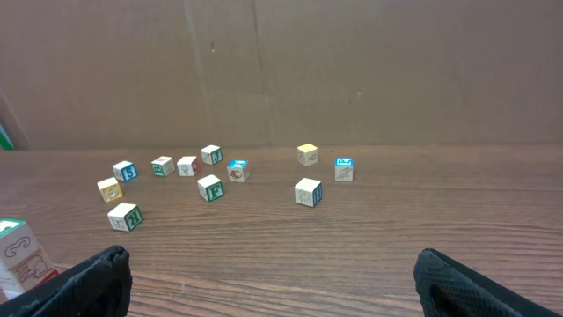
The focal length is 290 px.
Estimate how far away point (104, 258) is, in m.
0.081
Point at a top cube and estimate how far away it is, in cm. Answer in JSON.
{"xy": [308, 152], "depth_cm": 53.2}
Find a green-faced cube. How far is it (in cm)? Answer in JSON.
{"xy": [124, 216], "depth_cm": 40.7}
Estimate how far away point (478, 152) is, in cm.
52.5
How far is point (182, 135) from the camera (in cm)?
69.8
